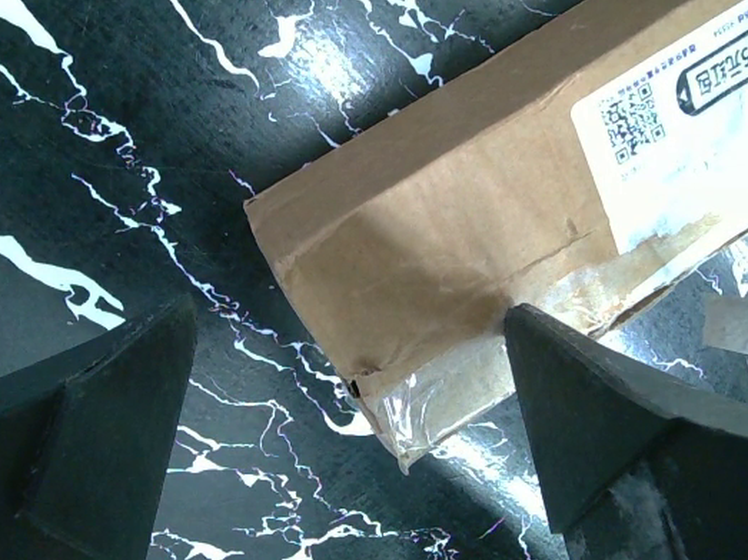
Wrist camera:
Which way should the gripper move sideways to back away from the white label at pixel (712, 119), right or left, from the camera's view? Left.
If this image were displayed normally, would the white label at pixel (712, 119) show up on the right or left half? Right.
